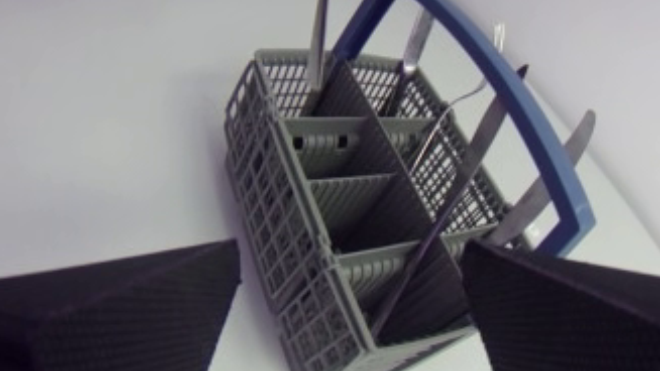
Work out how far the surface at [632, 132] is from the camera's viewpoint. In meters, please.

around 0.613 m

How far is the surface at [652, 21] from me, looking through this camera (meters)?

around 0.540 m

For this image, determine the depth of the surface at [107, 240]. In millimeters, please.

around 309 mm

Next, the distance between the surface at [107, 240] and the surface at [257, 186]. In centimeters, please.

around 12.3 cm

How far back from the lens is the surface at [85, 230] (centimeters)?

around 30.5 cm

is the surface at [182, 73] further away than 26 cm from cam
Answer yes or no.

yes

